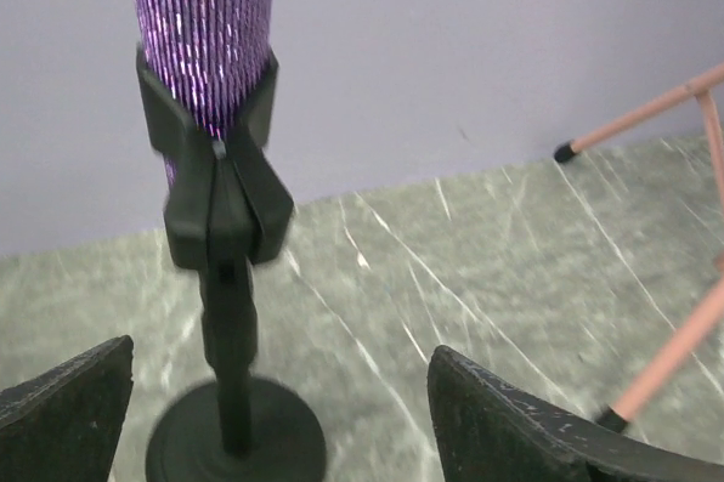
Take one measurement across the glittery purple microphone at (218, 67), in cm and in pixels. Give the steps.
Actual size ≈ 3.7 cm
Edge pixels: (150, 67), (265, 67)
Apparent size = 265 - 150 = 115 px
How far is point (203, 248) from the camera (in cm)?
15.6
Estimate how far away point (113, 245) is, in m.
0.446
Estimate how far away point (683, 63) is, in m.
0.558
